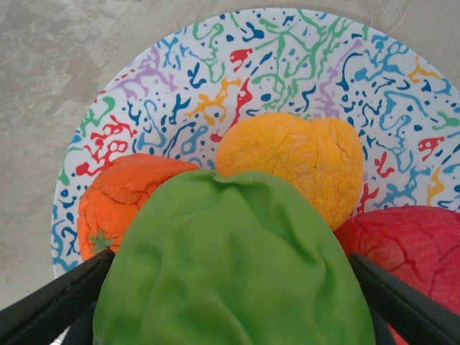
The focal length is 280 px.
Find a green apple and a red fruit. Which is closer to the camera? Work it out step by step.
Green apple: pixel (237, 223), depth ≈ 6.9 cm
Red fruit: pixel (410, 241), depth ≈ 11.1 cm
Depths: 6.9 < 11.1
Closer to the camera: green apple
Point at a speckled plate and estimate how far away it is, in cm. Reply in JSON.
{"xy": [287, 65], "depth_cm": 16.7}
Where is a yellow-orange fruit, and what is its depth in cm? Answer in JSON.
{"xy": [295, 162], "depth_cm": 10.4}
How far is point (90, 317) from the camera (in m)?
0.075
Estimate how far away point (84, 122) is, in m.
0.162
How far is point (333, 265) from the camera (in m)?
0.071
